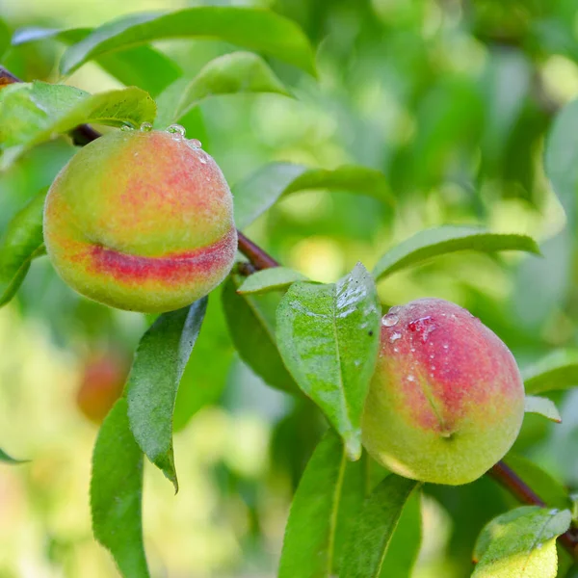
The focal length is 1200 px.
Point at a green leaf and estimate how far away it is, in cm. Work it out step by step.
Location: (194, 27)
Opposite edges: (68, 48), (302, 31)
Size in the image = √((302 − 68)² + (48 − 31)²) = 235 px
Real size ≈ 7.8 cm
Distance from the camera = focal length × real size / size in the image = 1200 × 7.8 / 235 = 39.8 cm
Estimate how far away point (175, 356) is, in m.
0.34
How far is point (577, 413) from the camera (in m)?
0.51
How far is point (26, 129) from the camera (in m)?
0.29
